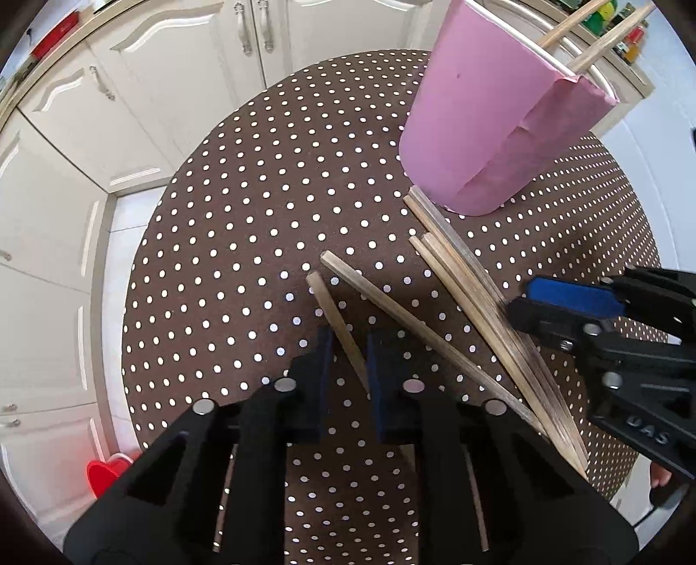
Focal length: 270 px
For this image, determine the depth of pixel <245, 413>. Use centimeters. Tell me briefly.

Pixel <245, 413> lies at roughly 6.1 cm from the camera.

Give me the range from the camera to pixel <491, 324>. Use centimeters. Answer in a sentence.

The distance between the camera and pixel <491, 324> comes out to 12.3 cm.

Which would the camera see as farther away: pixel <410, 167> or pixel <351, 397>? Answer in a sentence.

Between pixel <410, 167> and pixel <351, 397>, the greater distance from the camera belongs to pixel <410, 167>.

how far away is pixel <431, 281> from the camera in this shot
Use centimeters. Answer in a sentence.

In this image, the depth of pixel <431, 281> is roughly 13.1 cm.

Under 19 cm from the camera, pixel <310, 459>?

yes

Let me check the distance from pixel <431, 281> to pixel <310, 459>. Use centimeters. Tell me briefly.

The distance separating pixel <431, 281> and pixel <310, 459> is roughly 10.9 cm.

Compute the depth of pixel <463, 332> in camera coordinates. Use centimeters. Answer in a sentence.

Seen from the camera, pixel <463, 332> lies at a depth of 12.6 cm.

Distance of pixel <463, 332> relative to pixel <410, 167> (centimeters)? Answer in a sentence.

A straight line from pixel <410, 167> to pixel <463, 332> would be 9.2 cm long.

